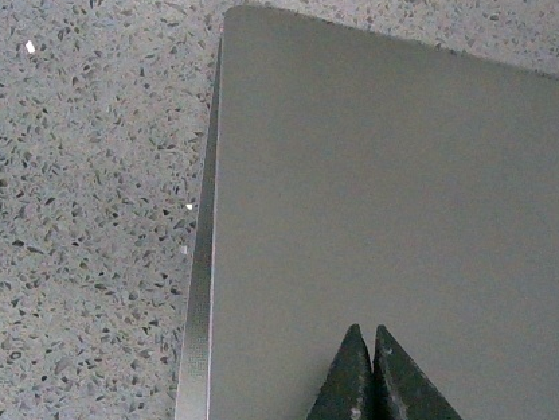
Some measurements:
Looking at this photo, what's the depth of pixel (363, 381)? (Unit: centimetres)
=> 7.7 cm
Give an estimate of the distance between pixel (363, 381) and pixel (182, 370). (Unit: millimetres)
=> 94 mm
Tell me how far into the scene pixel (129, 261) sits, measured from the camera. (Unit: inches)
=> 6.5 in
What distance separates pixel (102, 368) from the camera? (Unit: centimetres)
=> 15.8 cm
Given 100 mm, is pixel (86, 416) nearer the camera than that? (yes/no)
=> no
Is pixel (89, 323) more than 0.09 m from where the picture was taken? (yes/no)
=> yes
